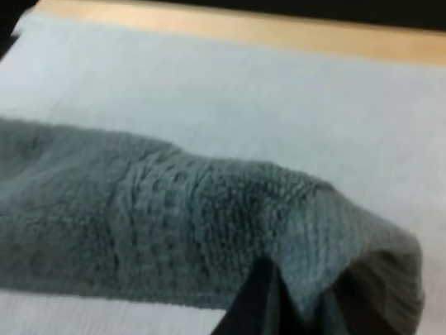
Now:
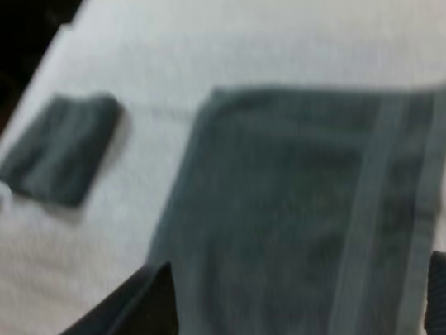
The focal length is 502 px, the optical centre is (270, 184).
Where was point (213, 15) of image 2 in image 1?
[168, 89]
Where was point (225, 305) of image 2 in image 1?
out of view
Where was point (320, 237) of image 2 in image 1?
out of view
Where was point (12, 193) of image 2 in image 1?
out of view
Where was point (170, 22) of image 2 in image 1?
[116, 85]
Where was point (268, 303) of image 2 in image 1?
out of view
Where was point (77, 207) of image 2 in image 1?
out of view
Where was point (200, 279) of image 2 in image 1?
out of view
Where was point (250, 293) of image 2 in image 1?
out of view
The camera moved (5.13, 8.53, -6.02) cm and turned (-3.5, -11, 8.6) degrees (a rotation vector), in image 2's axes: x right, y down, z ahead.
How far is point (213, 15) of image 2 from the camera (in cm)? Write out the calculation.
Match in image 1: (168, 89)
Lens distortion: small
Without the rotation = (168, 89) rotated by (3.5, 11, -8.6) degrees = (250, 68)
Disparity in y = 68 - 15 = 53 px
Pixels from centre = 68 - 184 = -116 px
Depth = (focal length · move down - pixels from centre · move ahead) / disparity = (502 · 8.53 - (-116) · (-6.02)) / 53 = (4282.06 - 698.32) / 53 = 3583.74 / 53 = 67.6 cm
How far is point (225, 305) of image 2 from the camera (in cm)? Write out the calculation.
Match in image 1: out of view, so can't triangulate
Depth by eye ≈ 47.8 cm
